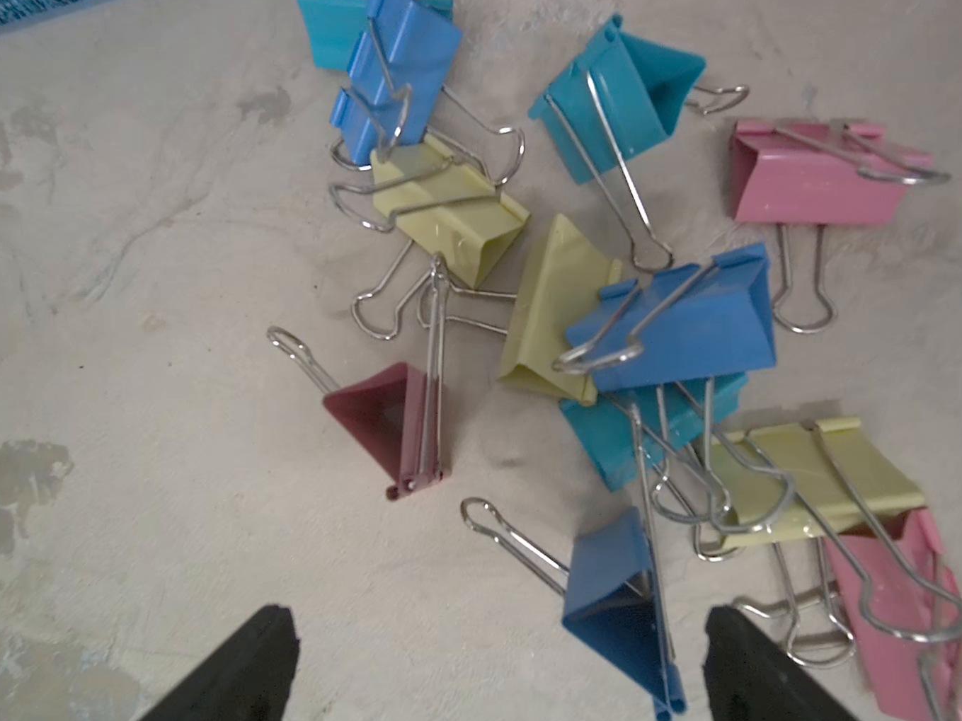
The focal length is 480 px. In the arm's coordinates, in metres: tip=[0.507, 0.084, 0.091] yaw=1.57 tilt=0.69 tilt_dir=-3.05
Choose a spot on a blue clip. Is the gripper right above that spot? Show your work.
Blue clip: at (614, 593)
Going straight down, the gripper lands at: (518, 570)
Error right in the picture ≈ 0.026 m
Error up in the picture ≈ 0.003 m
Picture right, in the arm's axes = (cos(yaw), sin(yaw)) = (cos(1.57), sin(1.57)) = (0.001, 1.000)
Picture up, in the arm's axes = (-sin(yaw), cos(yaw)) = (-1.000, 0.001)
Move = error right × picture right + error up × picture up = 0.026 × (0.001, 1.000) + 0.003 × (-1.000, 0.001) = (-0.003, 0.026) m
Target = tip + move = (0.507, 0.084) + (-0.003, 0.026) = (0.504, 0.110) m
Distance to move = √((-0.003)² + 0.026²) = 0.026 m
Lined up (within 0.02 m)? 0.026 ≥ 0.02, so no
